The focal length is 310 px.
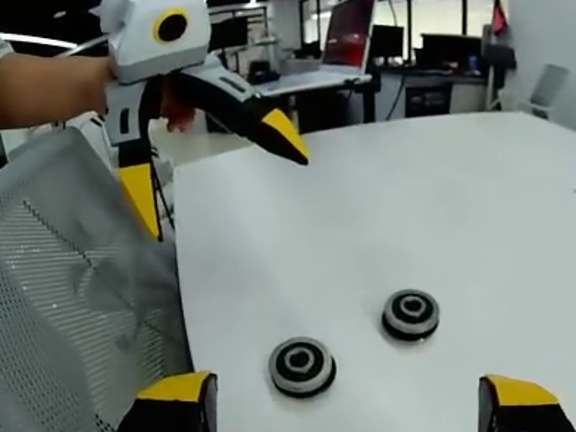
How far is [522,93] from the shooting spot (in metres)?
1.673

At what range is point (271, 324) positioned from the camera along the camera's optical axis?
0.239 meters

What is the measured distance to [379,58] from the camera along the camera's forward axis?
2264mm

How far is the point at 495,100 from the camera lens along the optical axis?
1.822m

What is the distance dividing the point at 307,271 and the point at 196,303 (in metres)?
0.109

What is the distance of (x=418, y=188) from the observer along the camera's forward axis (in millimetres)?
406

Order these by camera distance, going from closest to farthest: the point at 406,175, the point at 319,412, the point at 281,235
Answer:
the point at 319,412 < the point at 281,235 < the point at 406,175

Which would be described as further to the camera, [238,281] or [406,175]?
[406,175]

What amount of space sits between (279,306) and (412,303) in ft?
0.355

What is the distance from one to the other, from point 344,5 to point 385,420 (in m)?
0.944

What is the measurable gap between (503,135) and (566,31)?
178.7 cm

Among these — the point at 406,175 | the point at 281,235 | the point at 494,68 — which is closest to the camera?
the point at 281,235

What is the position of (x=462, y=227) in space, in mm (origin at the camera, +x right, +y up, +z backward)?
(197, -12, -315)

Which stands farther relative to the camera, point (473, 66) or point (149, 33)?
point (473, 66)

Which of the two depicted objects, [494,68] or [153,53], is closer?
[153,53]

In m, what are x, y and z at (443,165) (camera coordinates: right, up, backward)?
(0.256, 0.088, -0.471)

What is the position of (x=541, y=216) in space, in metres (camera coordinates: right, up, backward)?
(0.329, 0.001, -0.310)

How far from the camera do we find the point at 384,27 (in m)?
2.136

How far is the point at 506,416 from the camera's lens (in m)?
0.060

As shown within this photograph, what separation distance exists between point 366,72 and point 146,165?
0.614m

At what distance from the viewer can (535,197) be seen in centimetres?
35.4

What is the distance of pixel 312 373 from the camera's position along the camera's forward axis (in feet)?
0.577

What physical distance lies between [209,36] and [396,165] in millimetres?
371
